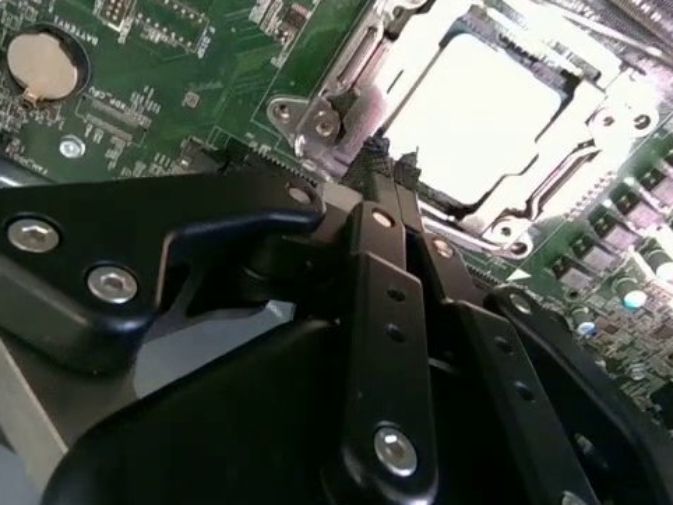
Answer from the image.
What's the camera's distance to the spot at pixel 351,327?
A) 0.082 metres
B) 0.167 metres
A) 0.082 metres
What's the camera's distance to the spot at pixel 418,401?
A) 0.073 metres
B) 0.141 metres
A) 0.073 metres
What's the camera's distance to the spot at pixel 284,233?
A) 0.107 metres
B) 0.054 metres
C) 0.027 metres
A) 0.107 metres
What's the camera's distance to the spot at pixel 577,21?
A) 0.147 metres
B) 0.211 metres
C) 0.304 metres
A) 0.147 metres
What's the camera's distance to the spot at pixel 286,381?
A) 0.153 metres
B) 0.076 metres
B) 0.076 metres
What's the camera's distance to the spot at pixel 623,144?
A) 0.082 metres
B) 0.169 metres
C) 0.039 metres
B) 0.169 metres
